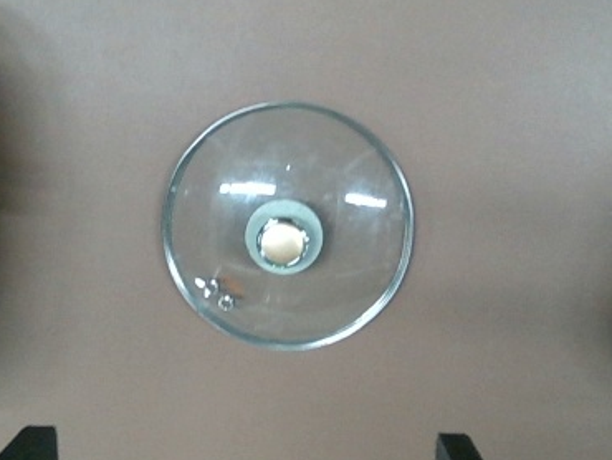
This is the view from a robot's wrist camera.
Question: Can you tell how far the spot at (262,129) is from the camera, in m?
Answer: Looks like 0.600 meters.

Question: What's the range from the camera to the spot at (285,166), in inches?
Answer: 23.9 inches from the camera.

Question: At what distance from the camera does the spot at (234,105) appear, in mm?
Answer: That's 597 millimeters.

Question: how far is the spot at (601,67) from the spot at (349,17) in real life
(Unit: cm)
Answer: Approximately 23.3 centimeters.

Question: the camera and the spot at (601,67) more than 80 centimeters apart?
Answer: nope

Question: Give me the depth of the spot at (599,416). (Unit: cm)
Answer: It's 65.0 centimeters away.

